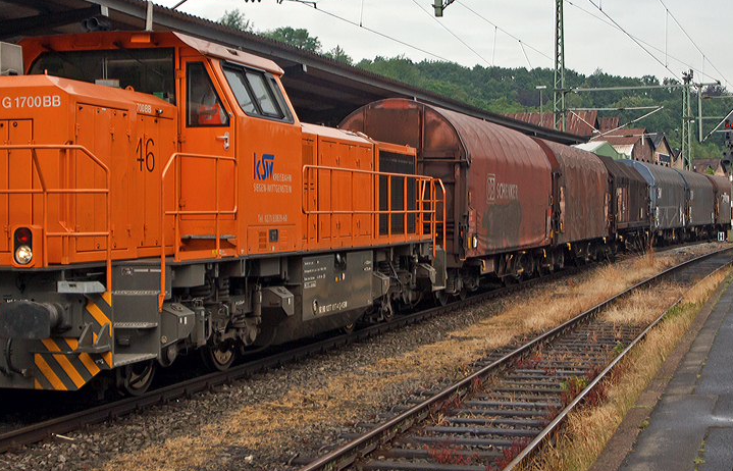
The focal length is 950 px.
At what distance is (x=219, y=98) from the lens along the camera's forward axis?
9363 millimetres

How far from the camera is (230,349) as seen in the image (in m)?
10.9

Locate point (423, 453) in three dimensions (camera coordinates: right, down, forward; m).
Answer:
(0.45, 1.71, 7.61)

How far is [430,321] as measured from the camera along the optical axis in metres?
16.0

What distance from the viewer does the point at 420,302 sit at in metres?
18.5

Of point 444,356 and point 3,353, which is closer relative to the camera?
point 3,353

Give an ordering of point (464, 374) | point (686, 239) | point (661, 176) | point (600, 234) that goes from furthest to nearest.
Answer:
point (686, 239) → point (661, 176) → point (600, 234) → point (464, 374)

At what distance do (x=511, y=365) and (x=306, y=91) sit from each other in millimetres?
10418

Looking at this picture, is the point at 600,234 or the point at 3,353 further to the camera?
the point at 600,234

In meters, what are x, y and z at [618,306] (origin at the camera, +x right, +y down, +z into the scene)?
(4.66, 1.30, 17.94)

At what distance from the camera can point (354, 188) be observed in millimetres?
12722

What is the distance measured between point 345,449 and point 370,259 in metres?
6.13

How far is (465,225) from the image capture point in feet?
54.6

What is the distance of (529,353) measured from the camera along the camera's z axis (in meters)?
12.5

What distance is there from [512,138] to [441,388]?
11171 millimetres

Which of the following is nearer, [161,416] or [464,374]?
[161,416]

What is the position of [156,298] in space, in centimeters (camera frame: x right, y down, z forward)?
(-182, 54, 820)

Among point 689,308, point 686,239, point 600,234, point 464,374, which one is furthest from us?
point 686,239

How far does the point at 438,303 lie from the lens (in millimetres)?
18261

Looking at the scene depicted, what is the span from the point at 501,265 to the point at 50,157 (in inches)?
522

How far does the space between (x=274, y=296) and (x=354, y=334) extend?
3393mm

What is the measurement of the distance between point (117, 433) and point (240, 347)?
3.06 metres

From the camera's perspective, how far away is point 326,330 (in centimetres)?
1373
